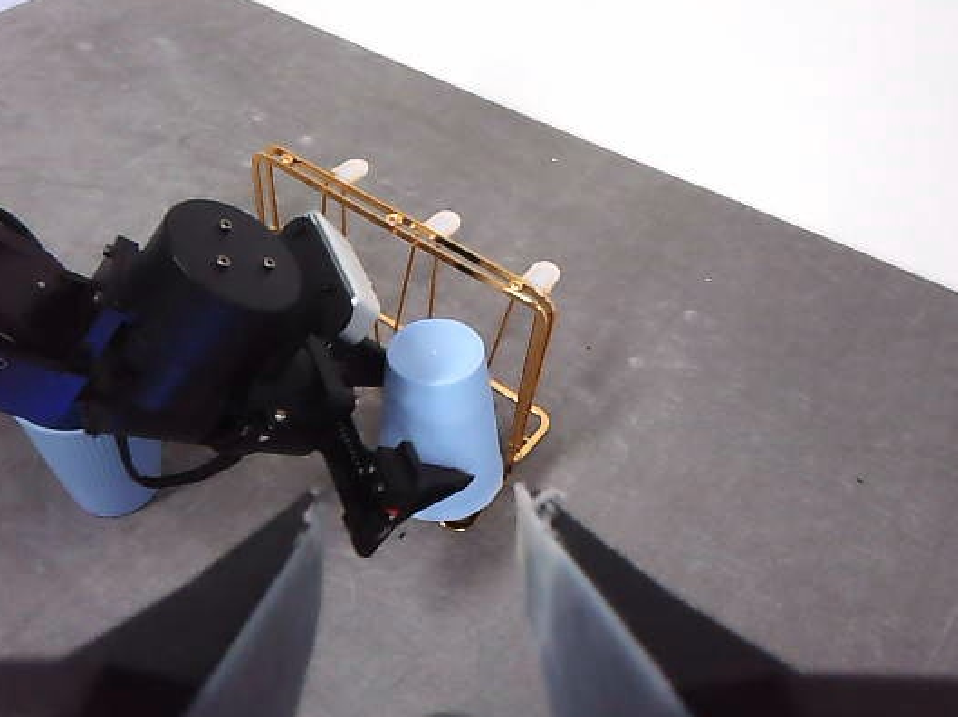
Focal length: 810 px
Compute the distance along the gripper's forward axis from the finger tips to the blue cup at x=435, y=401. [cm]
28.3
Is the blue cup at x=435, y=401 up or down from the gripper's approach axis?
down
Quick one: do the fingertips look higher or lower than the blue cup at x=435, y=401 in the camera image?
lower
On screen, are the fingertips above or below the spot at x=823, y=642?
above
